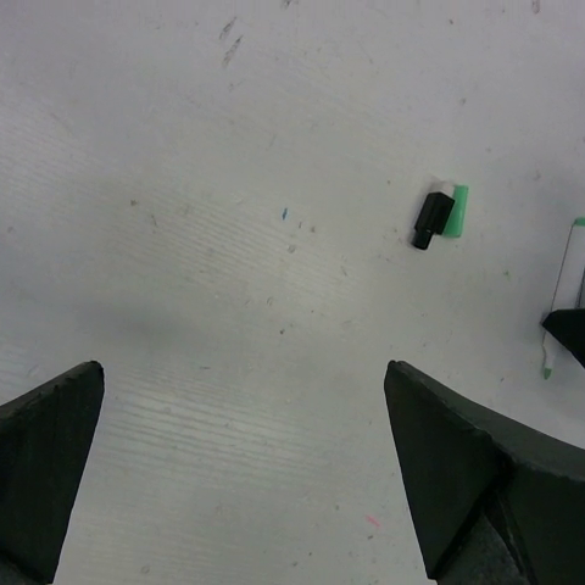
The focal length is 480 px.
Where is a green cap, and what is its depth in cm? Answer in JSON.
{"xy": [455, 226], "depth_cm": 28.1}
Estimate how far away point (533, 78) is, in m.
0.30
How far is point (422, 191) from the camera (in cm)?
28.2
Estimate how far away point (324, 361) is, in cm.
27.0
